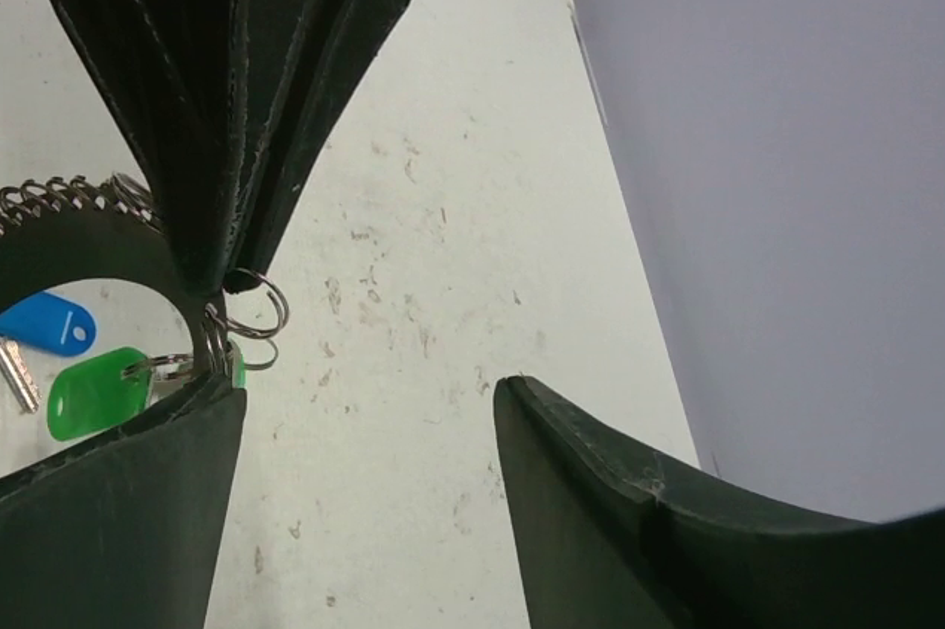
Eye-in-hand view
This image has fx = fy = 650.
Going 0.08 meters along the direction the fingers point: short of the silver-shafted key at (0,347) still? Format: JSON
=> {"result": false}
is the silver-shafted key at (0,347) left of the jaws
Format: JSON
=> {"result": true}
